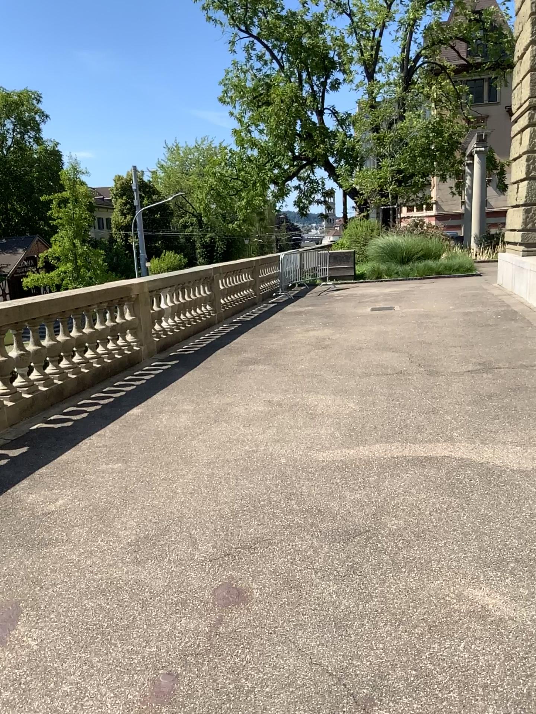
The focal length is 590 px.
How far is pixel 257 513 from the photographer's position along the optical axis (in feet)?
10.9

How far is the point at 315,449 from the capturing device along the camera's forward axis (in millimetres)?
4172

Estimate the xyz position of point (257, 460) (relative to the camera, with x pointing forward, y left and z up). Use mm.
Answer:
(4117, 69, -770)

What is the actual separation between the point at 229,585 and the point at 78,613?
2.12 feet

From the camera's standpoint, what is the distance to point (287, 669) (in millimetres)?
2057

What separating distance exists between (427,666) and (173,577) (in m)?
1.20

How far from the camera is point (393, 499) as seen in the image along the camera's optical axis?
331 centimetres

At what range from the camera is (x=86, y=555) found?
9.86 feet

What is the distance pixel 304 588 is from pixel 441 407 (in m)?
2.50

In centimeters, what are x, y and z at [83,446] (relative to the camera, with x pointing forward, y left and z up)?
(481, 148, -79)

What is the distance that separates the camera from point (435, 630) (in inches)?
87.0

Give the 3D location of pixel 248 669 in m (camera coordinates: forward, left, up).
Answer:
(2.07, 0.06, -1.12)

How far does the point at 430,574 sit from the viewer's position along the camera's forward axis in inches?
101

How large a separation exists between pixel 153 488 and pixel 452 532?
1.87 m

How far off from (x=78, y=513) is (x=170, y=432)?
58.3 inches

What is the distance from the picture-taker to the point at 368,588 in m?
2.51

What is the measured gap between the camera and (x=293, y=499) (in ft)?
11.3
